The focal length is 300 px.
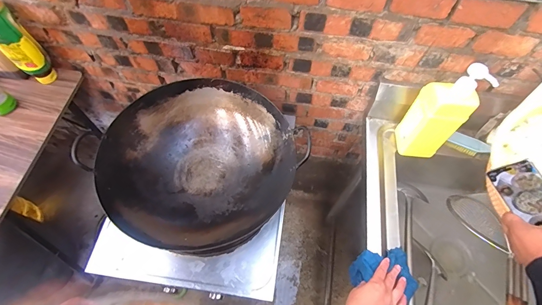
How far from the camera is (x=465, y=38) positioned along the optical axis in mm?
632

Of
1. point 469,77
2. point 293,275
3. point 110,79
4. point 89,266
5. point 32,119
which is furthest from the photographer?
point 293,275

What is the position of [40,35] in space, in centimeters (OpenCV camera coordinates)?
(-63.1, -32.1, 82.4)

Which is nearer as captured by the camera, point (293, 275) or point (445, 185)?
point (445, 185)

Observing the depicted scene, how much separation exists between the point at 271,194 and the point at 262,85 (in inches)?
13.04

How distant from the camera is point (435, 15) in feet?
1.96

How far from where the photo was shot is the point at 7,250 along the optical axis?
0.91 m

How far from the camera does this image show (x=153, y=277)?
716 mm

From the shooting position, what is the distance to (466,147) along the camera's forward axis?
0.77m

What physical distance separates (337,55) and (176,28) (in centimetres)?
39.2

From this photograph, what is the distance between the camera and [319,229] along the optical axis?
1.47m

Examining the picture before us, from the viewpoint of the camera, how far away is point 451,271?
0.83m

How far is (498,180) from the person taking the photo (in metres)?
0.52

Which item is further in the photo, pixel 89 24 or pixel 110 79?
pixel 110 79

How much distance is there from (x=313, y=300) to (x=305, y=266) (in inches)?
5.74

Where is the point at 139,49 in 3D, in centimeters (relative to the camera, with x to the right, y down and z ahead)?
(-35.7, -28.0, 81.6)

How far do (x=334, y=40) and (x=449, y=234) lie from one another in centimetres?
64.0

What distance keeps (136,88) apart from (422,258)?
1010mm

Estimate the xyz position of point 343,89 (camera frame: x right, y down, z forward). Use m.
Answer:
(0.196, -0.171, 0.816)

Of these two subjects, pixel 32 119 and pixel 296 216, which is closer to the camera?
pixel 32 119

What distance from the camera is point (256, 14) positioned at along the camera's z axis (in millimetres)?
654

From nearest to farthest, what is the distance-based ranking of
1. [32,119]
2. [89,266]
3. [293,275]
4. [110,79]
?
[89,266], [32,119], [110,79], [293,275]

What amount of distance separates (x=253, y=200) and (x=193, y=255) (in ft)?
0.67
